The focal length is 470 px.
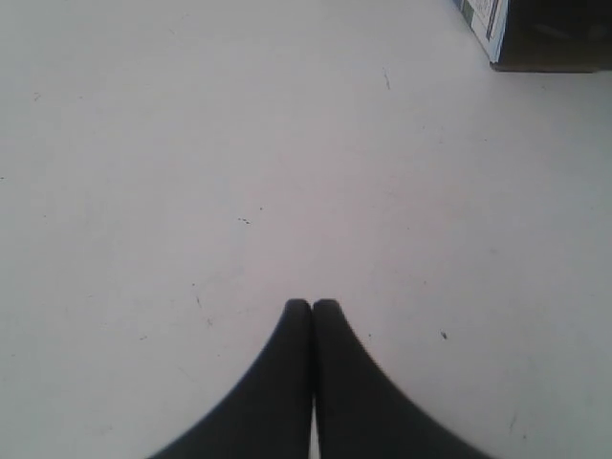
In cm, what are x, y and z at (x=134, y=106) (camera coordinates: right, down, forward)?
(-14.0, -8.4, 39.1)

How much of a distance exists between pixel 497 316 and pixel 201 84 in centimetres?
31.2

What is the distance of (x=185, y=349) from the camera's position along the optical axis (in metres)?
0.23

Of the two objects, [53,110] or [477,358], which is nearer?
[477,358]

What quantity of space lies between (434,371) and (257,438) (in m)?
0.18

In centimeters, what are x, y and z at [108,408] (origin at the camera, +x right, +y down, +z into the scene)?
(-8.4, 8.7, 20.5)

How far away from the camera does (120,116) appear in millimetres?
380

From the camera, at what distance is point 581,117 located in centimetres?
39.8

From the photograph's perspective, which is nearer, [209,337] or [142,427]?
[142,427]

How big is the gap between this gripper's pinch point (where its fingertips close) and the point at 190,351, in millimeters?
125

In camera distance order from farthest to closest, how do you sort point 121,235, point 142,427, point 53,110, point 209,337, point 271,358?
point 53,110 > point 121,235 > point 209,337 > point 142,427 > point 271,358

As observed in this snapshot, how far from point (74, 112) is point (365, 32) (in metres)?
0.32

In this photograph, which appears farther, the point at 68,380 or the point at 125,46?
the point at 125,46

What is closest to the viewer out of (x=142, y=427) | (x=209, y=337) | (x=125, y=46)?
(x=142, y=427)

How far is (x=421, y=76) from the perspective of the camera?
0.45 m

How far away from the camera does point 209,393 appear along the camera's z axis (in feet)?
0.69

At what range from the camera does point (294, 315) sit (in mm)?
107

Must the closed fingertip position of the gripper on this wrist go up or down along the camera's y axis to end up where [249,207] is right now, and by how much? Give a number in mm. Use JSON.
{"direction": "up", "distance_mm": 33}

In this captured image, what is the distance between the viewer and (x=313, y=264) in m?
0.27

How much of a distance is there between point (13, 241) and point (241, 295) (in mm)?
139

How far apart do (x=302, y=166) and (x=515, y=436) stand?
20.6cm

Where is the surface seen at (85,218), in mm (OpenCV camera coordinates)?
(-134, 6, 290)

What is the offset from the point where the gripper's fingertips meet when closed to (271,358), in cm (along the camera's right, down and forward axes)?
(-0.8, -0.4, -3.2)

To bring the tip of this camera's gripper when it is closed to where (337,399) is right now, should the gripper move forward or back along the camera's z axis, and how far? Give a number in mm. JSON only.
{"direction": "back", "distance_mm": 45}

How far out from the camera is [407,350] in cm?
22.9

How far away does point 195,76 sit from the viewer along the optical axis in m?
0.44
